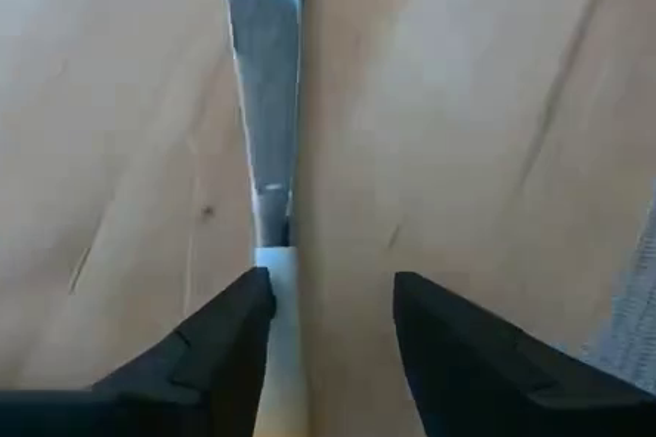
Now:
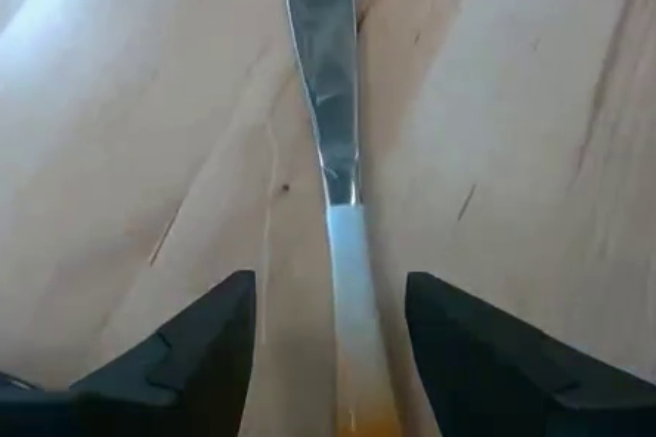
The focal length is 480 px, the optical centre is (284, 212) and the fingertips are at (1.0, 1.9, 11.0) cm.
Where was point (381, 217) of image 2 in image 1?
[315, 240]
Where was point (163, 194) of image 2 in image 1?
[81, 208]
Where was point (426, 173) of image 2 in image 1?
[359, 196]
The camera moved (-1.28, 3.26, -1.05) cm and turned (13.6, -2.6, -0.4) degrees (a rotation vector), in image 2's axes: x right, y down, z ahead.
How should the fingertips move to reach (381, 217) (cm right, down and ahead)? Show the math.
Same point in image 1: (315, 240)
Lens distortion: small
Corrected for the turn = (315, 240) rotated by (-13.6, 2.6, 0.4) degrees = (338, 359)
Disparity in y = 359 - 217 = 142 px
Pixels from centre = 359 - 212 = 147 px
Depth = (focal length * move down - pixels from centre * move ahead) / disparity = (480 * 3.26 - 147 * (-1.05)) / 142 = (1564.8 - (-154.35)) / 142 = 1719.15 / 142 = 12.1 cm
Right of the camera = (x - centre x) * depth / focal length = (381 - 284) * 12.1 / 480 = 2.4 cm
Down from the camera = (y - centre y) * depth / focal length = (217 - 212) * 12.1 / 480 = 0.1 cm
Offset = (right, down, depth) - fingertips = (2.4, 0.1, 12.1) - (1.0, 1.9, 11.0) = (1.4, -1.8, 1.1) cm
Between the fingers? no
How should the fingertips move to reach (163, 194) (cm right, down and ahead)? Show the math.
Same point in image 1: (81, 208)
Lens distortion: small
Corrected for the turn = (81, 208) rotated by (-13.6, 2.6, 0.4) degrees = (101, 322)
Disparity in y = 322 - 194 = 128 px
Pixels from centre = 322 - 212 = 110 px
Depth = (focal length * move down - pixels from centre * move ahead) / disparity = (480 * 3.26 - 110 * (-1.05)) / 128 = (1564.8 - (-115.5)) / 128 = 1680.3 / 128 = 13.1 cm
Right of the camera = (x - centre x) * depth / focal length = (163 - 284) * 13.1 / 480 = -3.3 cm
Down from the camera = (y - centre y) * depth / focal length = (194 - 212) * 13.1 / 480 = -0.5 cm
Offset = (right, down, depth) - fingertips = (-3.3, -0.5, 13.1) - (1.0, 1.9, 11.0) = (-4.3, -2.4, 2.1) cm
Between the fingers? no
